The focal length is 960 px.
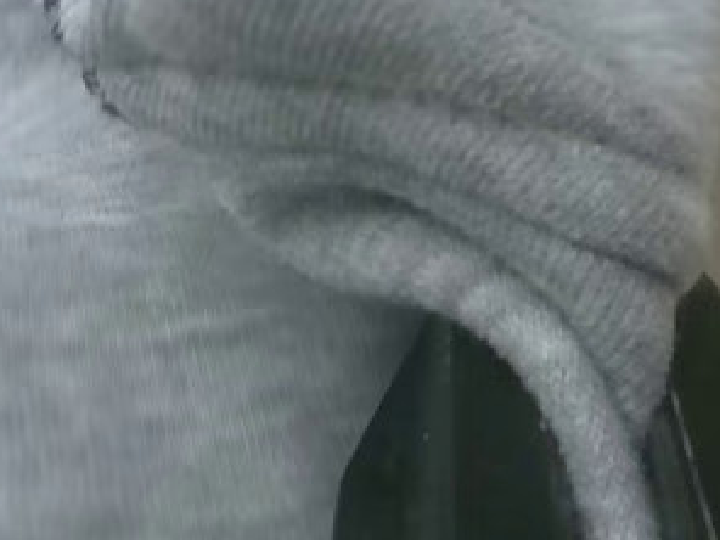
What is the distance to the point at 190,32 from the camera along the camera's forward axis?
7.1cm

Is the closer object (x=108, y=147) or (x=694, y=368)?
(x=694, y=368)

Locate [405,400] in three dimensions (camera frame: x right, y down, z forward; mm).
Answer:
(3, 9, 67)

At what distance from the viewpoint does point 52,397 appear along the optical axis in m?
0.081

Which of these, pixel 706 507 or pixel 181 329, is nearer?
pixel 706 507

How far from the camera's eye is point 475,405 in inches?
2.55

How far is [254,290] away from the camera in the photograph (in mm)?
84

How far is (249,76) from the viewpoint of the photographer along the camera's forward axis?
0.235 ft

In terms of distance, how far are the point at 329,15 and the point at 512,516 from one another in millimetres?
36

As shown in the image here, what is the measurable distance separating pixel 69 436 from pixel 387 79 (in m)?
0.038

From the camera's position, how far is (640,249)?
6.7 cm

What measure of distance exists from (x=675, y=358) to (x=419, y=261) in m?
0.019

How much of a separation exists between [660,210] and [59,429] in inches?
1.97

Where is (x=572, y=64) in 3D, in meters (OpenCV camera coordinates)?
(0.015, -0.015, 0.068)

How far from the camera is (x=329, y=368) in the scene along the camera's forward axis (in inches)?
3.21

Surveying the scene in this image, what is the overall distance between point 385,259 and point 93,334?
0.028 m

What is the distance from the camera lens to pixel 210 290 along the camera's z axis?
0.277 ft

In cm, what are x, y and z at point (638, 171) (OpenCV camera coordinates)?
(2.0, -0.7, 6.8)

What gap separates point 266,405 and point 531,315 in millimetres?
25

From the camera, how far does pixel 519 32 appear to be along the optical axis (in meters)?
0.068

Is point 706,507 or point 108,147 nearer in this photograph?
point 706,507
